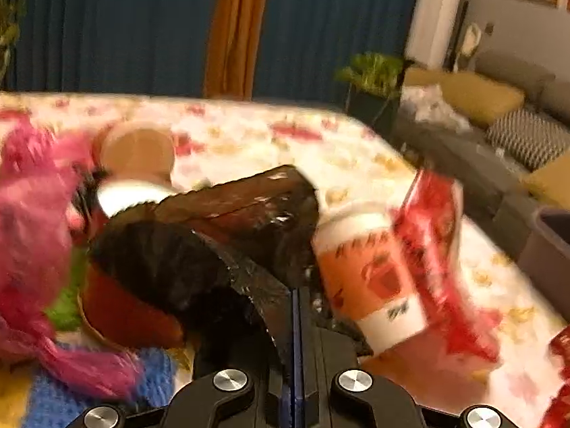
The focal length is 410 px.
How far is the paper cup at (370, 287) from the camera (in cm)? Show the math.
Real size ~ 8.0 cm
Endpoints: (342, 211), (392, 346)
Size in the image = sqrt((392 - 342)**2 + (346 - 211)**2) = 144 px
Distance = focal length * real size / size in the image = 410 * 8.0 / 144 = 22.8 cm
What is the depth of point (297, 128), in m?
0.61
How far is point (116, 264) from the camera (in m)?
0.12
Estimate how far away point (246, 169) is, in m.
0.46
